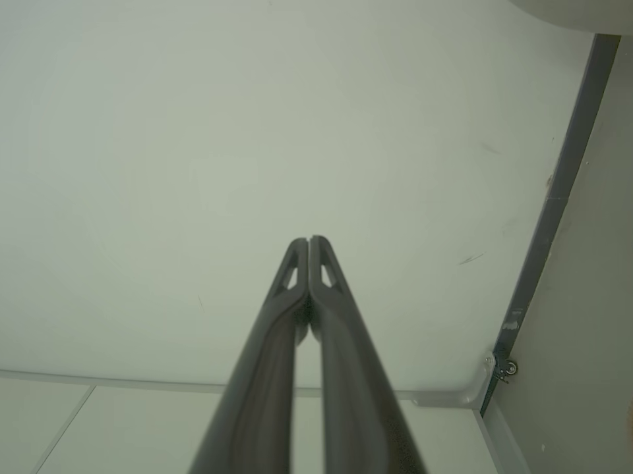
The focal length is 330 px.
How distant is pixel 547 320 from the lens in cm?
84.3

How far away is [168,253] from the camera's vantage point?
83.1 cm

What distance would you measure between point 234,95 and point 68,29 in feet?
1.07

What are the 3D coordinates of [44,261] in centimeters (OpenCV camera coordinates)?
(-74.1, 6.3, 83.0)

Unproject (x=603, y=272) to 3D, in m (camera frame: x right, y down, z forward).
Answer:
(0.583, 0.072, 0.687)

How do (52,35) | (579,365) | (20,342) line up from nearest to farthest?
(52,35) < (579,365) < (20,342)

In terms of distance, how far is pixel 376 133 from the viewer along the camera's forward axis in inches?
28.20

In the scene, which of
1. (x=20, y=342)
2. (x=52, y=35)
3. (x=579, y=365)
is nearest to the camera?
(x=52, y=35)

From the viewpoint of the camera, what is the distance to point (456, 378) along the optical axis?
3.523 feet

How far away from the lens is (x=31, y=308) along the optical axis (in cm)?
90.6

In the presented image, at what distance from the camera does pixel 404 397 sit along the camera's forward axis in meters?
1.09

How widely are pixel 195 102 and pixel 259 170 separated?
7.35 inches

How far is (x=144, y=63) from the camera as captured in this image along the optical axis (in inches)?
24.95

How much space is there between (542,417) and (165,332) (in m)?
1.07

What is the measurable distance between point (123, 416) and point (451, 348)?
1041mm

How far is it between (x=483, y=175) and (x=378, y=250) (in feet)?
0.94

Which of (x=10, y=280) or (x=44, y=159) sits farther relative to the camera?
(x=10, y=280)

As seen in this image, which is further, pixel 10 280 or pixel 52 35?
pixel 10 280

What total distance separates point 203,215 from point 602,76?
0.88 m

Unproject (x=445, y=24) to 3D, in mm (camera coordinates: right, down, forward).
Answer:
(232, -384, 630)

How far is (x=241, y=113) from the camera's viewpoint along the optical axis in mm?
686

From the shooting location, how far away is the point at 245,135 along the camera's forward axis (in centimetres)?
70.8
